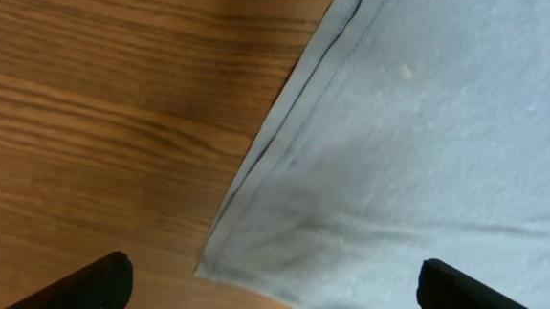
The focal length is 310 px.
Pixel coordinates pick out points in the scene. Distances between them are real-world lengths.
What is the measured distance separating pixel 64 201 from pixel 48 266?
1.87 inches

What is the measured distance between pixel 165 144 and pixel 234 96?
0.04 m

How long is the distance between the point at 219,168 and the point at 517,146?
152 millimetres

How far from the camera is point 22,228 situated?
18.0cm

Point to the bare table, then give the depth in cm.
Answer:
[85, 112], 16.0 cm

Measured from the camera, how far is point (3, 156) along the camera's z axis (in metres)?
0.17

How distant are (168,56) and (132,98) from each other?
0.093ft

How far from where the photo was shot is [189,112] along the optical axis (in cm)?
15.8

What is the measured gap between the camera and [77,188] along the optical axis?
172mm

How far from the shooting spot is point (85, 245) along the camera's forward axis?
0.18m

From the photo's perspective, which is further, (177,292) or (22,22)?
(177,292)

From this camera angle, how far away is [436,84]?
5.84 inches

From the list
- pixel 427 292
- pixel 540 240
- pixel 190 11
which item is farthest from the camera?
pixel 540 240

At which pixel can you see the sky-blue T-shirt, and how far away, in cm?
[429,131], 15.4 cm

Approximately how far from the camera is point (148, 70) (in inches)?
6.03

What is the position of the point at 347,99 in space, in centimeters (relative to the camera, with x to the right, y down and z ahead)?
(3.6, -2.7, 15.2)

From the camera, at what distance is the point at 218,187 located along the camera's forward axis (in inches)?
6.61

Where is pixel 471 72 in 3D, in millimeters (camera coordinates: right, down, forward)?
(93, -39, 146)

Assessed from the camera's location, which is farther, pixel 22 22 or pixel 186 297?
pixel 186 297
